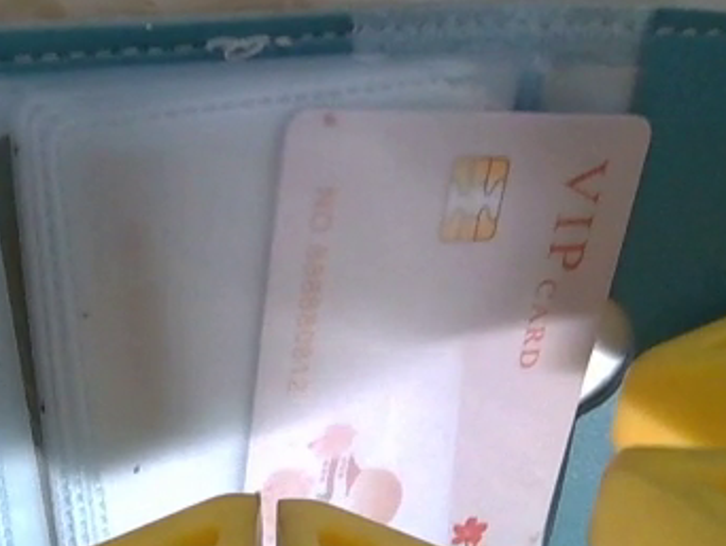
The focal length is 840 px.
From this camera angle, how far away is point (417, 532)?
12.8 cm

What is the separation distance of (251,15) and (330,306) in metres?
0.04

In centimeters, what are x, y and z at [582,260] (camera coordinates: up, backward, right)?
(0.2, -12.1, 3.0)

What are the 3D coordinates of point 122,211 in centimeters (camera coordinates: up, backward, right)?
(0.7, -8.8, -2.6)

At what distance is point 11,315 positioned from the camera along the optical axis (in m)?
0.09

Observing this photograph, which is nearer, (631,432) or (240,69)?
(240,69)

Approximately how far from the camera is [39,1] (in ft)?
0.28

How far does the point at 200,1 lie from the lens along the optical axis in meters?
0.10

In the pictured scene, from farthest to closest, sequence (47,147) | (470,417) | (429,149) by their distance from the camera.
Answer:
(470,417) > (429,149) > (47,147)

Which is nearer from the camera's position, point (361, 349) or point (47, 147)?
point (47, 147)

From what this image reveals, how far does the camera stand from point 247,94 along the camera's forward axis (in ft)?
0.30

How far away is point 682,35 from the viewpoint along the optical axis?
0.381 ft

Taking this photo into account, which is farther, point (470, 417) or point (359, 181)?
point (470, 417)

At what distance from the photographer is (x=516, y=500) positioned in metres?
0.14

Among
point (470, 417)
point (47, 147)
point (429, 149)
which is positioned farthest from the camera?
point (470, 417)

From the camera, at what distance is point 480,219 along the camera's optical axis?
111mm

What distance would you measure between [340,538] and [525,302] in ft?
0.16

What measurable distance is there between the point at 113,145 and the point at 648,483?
67 millimetres

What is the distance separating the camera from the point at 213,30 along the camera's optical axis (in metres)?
0.09

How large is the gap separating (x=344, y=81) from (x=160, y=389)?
43 mm

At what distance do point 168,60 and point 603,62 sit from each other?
0.192 feet

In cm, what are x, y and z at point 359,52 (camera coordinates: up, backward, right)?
(2.7, -10.1, 0.0)
